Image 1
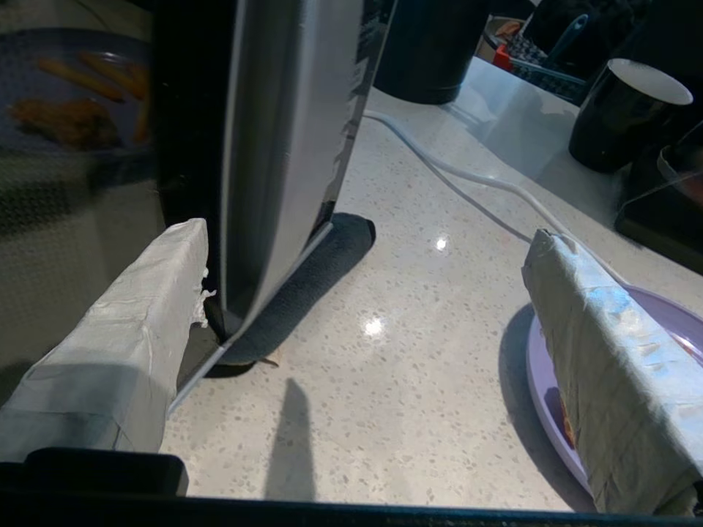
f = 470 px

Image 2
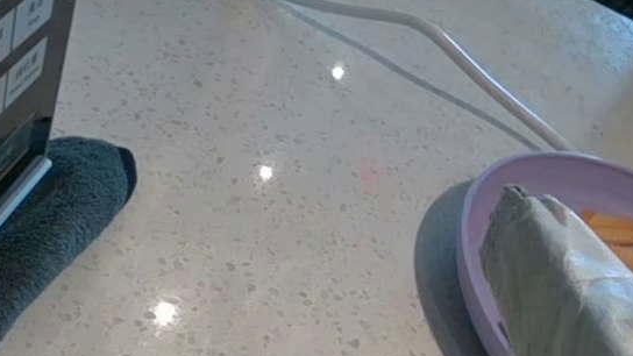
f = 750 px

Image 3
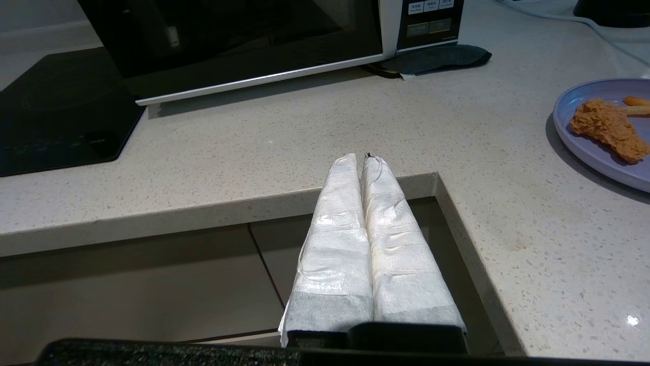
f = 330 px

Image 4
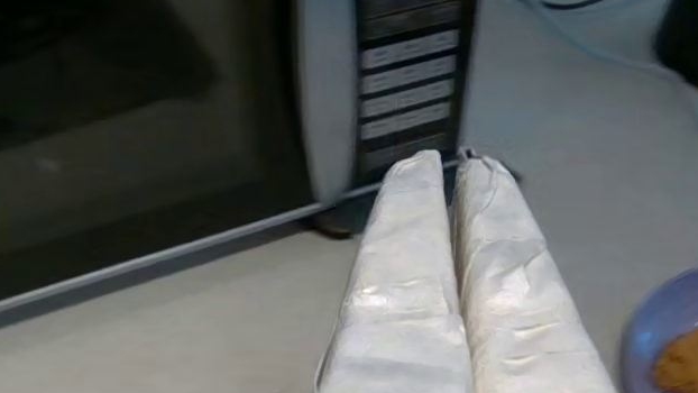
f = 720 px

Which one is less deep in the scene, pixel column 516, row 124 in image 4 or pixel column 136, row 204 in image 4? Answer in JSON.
{"estimate": "pixel column 136, row 204 in image 4"}

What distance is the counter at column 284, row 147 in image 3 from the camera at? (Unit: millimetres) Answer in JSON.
{"estimate_mm": 396}

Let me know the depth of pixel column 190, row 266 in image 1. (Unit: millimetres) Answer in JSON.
{"estimate_mm": 113}

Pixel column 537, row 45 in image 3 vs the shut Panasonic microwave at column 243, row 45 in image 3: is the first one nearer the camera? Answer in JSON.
{"estimate": false}

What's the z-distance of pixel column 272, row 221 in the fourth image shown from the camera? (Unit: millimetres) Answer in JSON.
{"estimate_mm": 537}

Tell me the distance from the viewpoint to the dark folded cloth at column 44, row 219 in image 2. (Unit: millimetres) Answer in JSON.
{"estimate_mm": 265}

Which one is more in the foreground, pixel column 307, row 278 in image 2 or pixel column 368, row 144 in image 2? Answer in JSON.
{"estimate": "pixel column 307, row 278 in image 2"}

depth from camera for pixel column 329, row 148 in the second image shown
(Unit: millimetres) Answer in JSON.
{"estimate_mm": 404}

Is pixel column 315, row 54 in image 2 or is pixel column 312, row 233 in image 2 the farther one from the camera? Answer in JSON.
{"estimate": "pixel column 315, row 54 in image 2"}

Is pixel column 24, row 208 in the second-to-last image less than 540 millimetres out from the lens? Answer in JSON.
{"estimate": true}

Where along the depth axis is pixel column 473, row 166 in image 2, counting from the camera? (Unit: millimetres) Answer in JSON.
{"estimate_mm": 442}

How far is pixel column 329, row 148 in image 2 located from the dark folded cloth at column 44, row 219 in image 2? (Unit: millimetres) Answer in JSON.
{"estimate_mm": 177}

